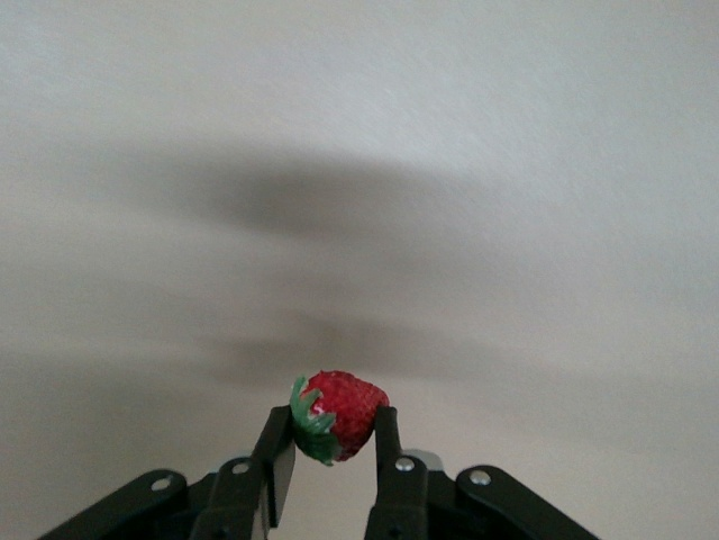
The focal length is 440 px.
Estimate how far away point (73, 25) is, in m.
0.19
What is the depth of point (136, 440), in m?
0.24
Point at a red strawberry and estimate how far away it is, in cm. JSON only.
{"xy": [333, 405], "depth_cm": 14.3}
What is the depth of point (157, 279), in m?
0.22
